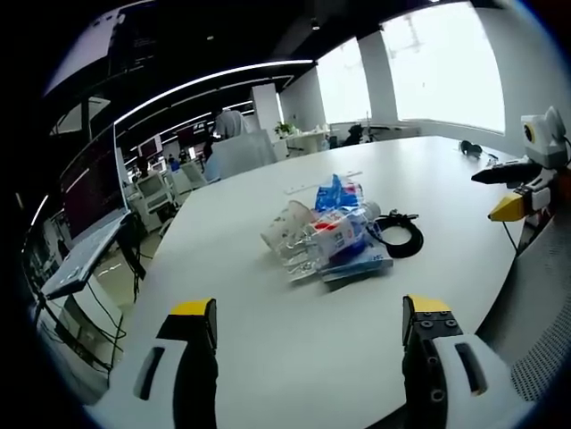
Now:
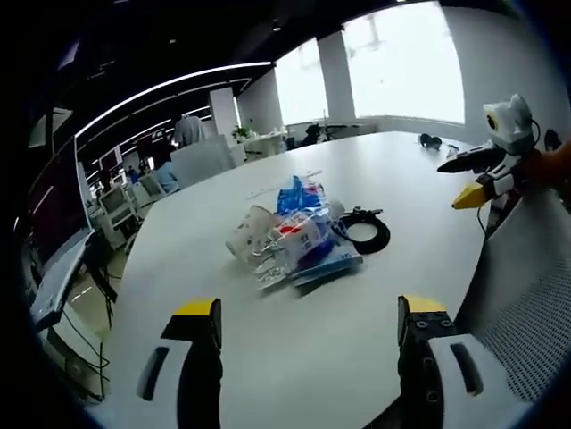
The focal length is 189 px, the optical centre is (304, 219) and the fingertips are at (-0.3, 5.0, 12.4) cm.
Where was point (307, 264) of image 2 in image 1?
[338, 262]
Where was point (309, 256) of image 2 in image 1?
[341, 254]
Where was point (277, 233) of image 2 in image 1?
[312, 229]
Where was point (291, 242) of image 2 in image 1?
[325, 239]
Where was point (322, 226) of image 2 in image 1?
[357, 226]
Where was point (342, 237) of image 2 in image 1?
[376, 239]
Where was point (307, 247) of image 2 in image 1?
[340, 245]
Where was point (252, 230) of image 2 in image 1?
[288, 224]
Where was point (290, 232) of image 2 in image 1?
[325, 228]
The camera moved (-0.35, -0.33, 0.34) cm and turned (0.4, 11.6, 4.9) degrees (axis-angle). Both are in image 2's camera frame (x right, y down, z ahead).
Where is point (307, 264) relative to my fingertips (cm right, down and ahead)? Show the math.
Same point in image 1: (338, 262)
Lens distortion: small
Without the rotation = (338, 262) rotated by (-0.4, -11.6, -4.9) degrees = (303, 261)
Parallax in x = 303 - 307 = -4 px, too small to triangulate
Estimated depth ≈ 27.3 cm
Right of the camera ≈ 0.5 cm
Down from the camera ≈ 6.7 cm
From the fingertips = (right, down, depth) - fingertips = (0.5, 6.7, 27.3) - (-0.3, 5.0, 12.4) = (0.8, 1.7, 14.9) cm
Between the fingers? no
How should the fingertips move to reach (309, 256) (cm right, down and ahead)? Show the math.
Same point in image 1: (341, 254)
Lens distortion: small
Without the rotation = (341, 254) rotated by (-0.4, -11.6, -4.9) degrees = (305, 253)
Parallax in x = 305 - 309 = -4 px, too small to triangulate
Estimated depth ≈ 28.6 cm
Right of the camera = (x - centre x) × depth / focal length = (309 - 304) × 28.6 / 189 = 0.8 cm
Down from the camera = (y - centre y) × depth / focal length = (256 - 219) × 28.6 / 189 = 5.6 cm
From the fingertips = (right, down, depth) - fingertips = (0.8, 5.6, 28.6) - (-0.3, 5.0, 12.4) = (1.1, 0.6, 16.2) cm
Between the fingers? no
